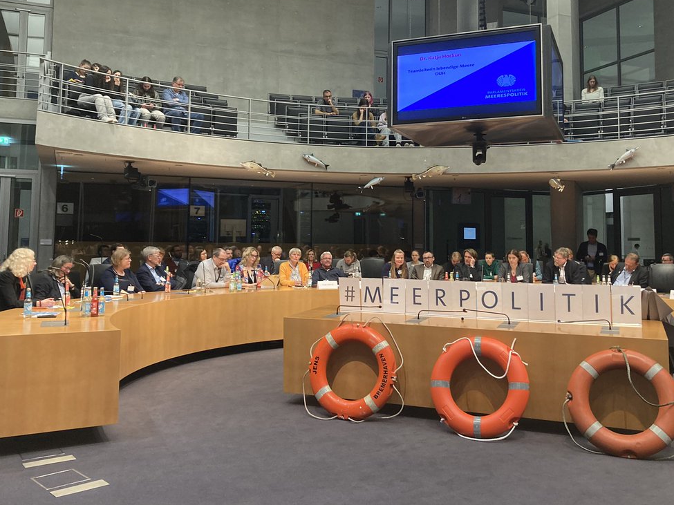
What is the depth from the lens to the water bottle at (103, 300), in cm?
593.0
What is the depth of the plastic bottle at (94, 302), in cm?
575.4
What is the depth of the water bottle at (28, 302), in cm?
543.6
